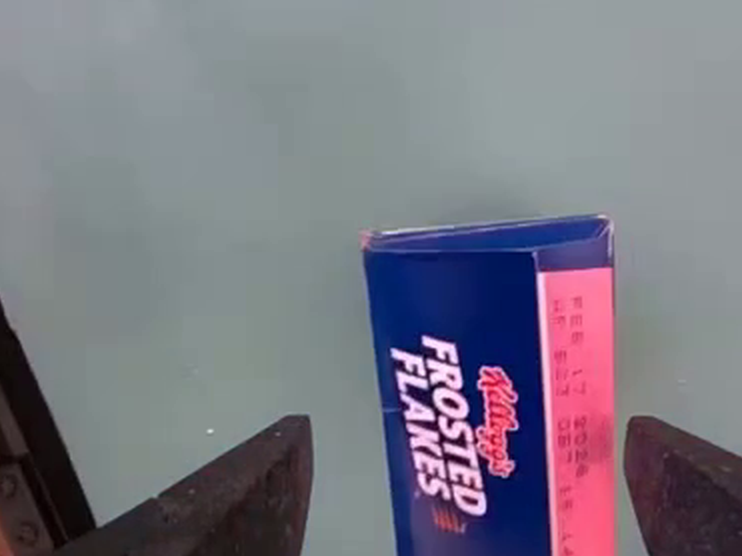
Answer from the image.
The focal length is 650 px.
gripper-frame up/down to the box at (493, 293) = up by 2.5 centimeters
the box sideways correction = right by 0.3 centimeters
